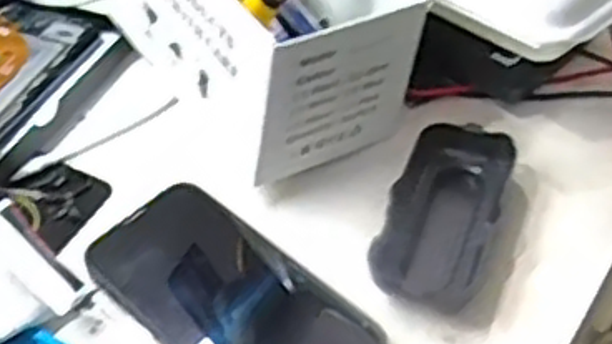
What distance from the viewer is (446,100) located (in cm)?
56.9

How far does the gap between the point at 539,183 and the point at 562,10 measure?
0.09 meters

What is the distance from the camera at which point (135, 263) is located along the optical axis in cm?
82.4

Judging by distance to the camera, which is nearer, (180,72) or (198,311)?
(180,72)

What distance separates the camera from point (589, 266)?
477 mm

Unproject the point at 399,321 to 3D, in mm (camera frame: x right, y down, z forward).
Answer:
(44, 70, 460)

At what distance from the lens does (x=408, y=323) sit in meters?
0.46

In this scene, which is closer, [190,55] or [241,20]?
[241,20]

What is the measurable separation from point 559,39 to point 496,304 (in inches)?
5.27

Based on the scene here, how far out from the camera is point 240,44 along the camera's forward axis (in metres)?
0.47

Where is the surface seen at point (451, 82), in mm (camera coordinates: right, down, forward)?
(87, -54, 589)

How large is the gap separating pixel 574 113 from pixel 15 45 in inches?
13.22

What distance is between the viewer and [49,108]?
0.55m

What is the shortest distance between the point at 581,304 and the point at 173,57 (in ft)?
0.83

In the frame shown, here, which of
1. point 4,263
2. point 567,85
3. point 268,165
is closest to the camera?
point 4,263

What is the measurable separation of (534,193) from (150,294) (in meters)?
0.42

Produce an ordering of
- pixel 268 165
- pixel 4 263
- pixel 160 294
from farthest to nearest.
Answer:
pixel 160 294 → pixel 268 165 → pixel 4 263

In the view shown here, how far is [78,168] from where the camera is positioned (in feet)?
1.81

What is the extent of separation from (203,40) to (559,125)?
0.20 meters

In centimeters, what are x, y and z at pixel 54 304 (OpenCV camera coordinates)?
(-11.8, 6.2, 45.2)

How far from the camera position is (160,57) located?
1.828 ft

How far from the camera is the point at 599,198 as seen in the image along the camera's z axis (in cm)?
50.8

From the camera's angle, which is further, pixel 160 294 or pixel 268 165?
pixel 160 294
